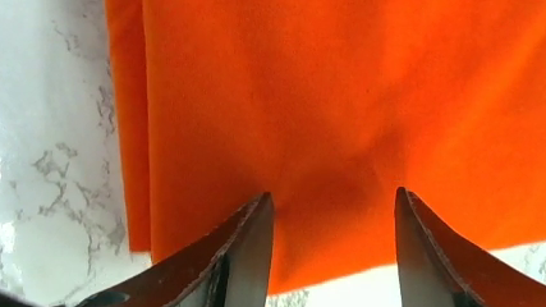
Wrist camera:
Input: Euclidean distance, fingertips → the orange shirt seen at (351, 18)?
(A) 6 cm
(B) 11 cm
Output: (A) 6 cm
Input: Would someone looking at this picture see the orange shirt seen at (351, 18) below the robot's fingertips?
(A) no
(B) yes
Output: (A) no
